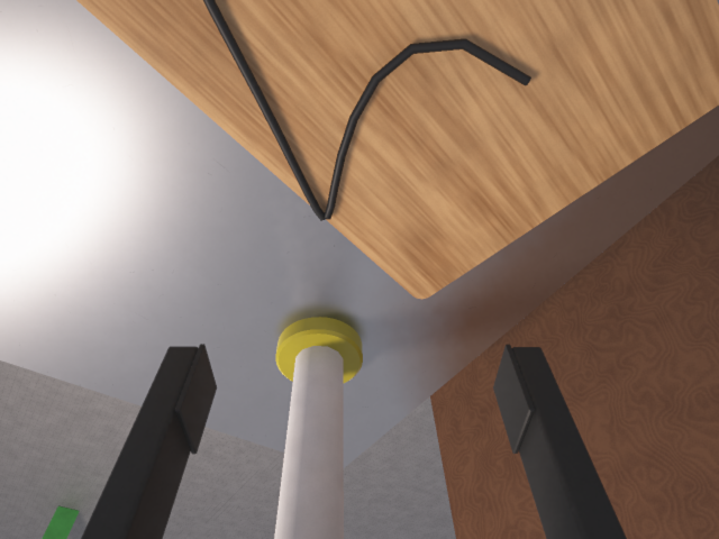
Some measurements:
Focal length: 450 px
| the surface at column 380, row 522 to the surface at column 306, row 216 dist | 2674 mm. |
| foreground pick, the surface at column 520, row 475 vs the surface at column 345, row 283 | The surface at column 345, row 283. |
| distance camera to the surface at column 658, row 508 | 473 mm. |
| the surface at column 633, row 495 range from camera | 499 mm. |
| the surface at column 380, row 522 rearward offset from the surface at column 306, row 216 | 2203 mm. |
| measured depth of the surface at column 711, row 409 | 472 mm. |
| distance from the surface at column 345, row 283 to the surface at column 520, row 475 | 422 mm. |
